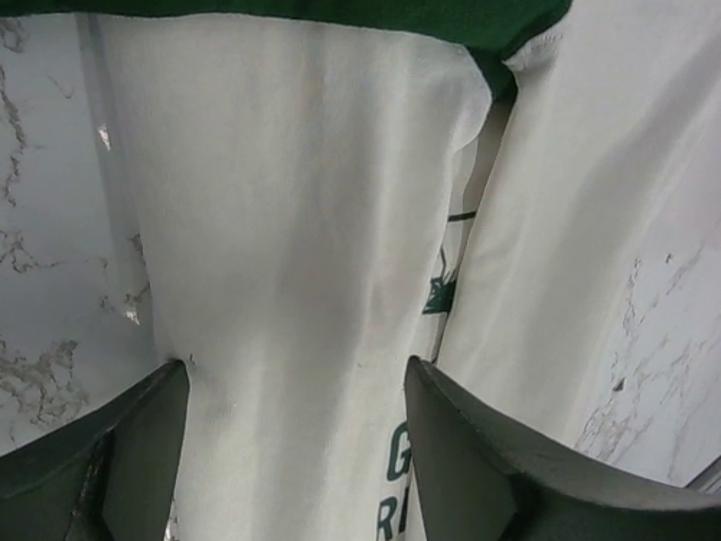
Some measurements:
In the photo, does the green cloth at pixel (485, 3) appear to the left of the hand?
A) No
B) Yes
A
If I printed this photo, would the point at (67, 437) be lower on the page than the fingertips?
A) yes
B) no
A
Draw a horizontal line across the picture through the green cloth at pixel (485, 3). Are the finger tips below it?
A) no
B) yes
B
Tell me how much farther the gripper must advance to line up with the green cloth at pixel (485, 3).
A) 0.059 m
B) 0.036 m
A
